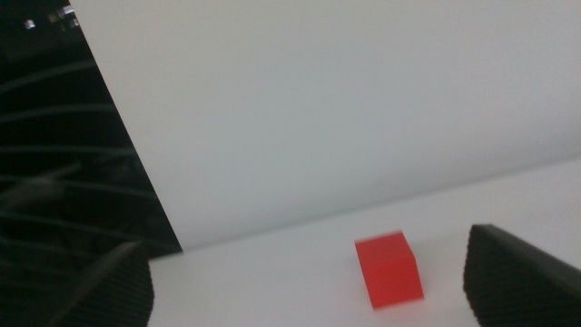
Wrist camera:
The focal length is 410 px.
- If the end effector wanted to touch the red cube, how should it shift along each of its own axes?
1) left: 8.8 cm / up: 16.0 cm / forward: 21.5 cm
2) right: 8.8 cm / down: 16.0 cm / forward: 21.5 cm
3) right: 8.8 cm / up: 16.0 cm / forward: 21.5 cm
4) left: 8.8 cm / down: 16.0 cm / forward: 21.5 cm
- 2)
